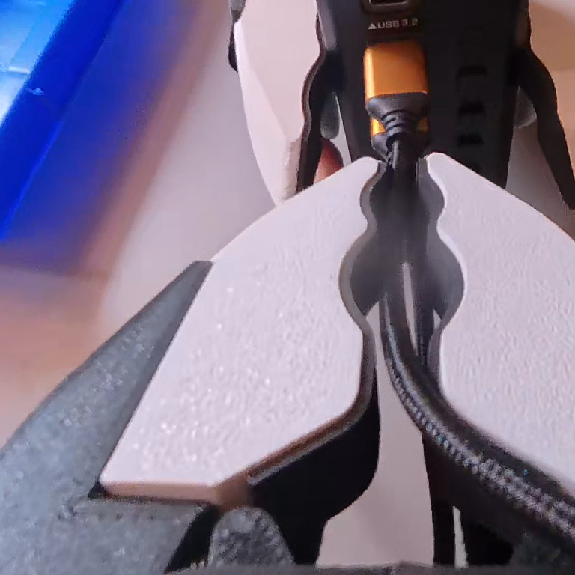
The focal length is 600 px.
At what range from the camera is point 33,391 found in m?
0.282

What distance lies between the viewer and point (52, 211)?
31.3 cm

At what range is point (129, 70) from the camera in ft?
1.106

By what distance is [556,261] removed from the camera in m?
0.089

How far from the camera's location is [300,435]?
73 millimetres

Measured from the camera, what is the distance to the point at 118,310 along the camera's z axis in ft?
0.943
